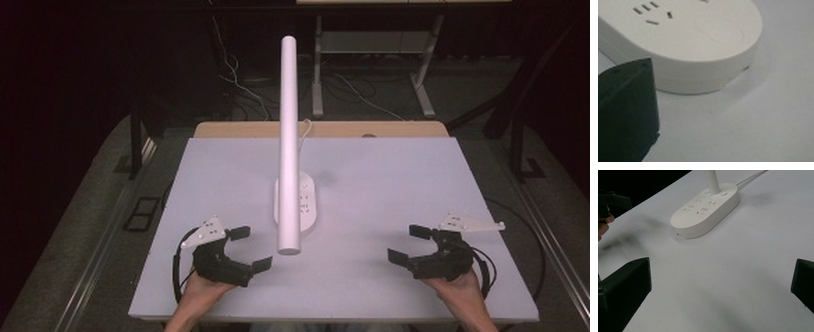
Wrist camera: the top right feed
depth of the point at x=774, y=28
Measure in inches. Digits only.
10.5
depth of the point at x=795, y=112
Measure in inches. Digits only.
8.1
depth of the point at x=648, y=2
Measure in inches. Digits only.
8.5
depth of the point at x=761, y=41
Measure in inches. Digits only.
10.0
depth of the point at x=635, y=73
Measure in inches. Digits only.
3.2
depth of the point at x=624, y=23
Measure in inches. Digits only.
7.8
